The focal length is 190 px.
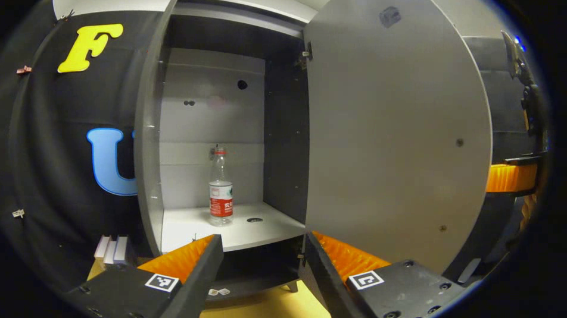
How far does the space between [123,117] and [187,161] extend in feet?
1.203

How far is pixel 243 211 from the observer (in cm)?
60.4

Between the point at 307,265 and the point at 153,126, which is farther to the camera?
the point at 307,265

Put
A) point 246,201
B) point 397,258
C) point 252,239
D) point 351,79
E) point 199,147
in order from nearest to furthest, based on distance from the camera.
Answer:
point 397,258 → point 351,79 → point 252,239 → point 199,147 → point 246,201

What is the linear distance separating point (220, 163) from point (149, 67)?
312 millimetres

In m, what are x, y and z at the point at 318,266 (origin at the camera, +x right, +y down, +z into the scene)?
(0.026, 0.084, 0.110)

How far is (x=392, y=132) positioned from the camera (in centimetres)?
27.3

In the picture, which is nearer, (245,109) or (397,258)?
(397,258)

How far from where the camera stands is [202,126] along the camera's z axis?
57.4 centimetres

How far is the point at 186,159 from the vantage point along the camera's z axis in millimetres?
552

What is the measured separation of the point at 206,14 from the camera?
11.54 inches

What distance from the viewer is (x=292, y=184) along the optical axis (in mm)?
534

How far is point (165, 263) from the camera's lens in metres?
0.085

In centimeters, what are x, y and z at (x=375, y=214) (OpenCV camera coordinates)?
(16.9, 11.5, 30.6)

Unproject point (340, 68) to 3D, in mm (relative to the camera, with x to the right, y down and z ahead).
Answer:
(127, -212, 344)

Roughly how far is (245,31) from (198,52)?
0.253 meters

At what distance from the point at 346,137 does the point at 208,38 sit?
20.15 inches

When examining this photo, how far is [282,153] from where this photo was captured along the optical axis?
580 millimetres

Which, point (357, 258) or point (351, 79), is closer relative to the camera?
point (357, 258)

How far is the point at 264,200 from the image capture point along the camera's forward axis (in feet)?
2.304

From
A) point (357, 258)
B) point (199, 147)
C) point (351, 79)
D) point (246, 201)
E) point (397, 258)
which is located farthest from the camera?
point (246, 201)

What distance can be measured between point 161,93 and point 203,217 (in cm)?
44.3

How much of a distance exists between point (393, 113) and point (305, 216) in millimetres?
355
